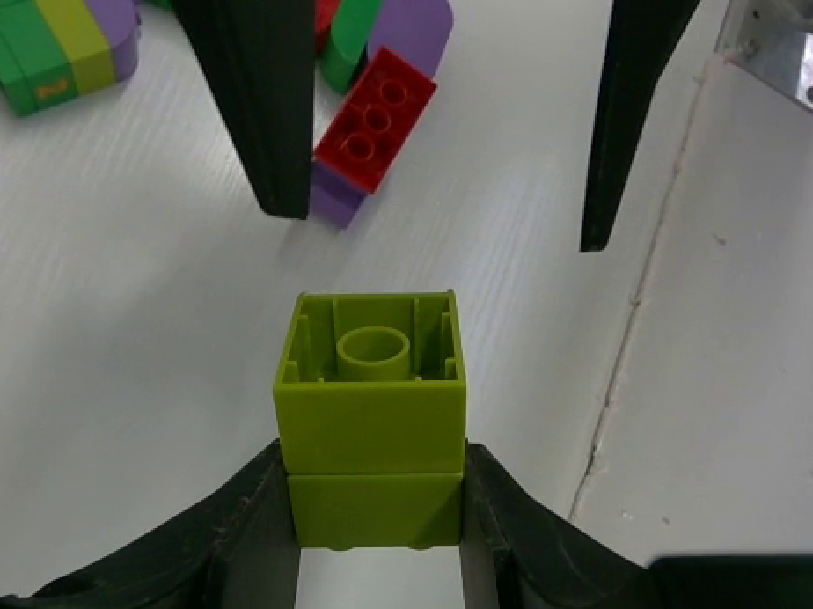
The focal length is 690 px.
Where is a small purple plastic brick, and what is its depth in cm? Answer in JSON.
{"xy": [414, 22], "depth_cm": 35.1}
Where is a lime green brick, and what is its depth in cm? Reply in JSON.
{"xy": [340, 513], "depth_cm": 12.9}
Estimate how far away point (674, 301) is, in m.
0.41
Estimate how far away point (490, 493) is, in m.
0.11
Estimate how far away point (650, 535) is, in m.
0.39
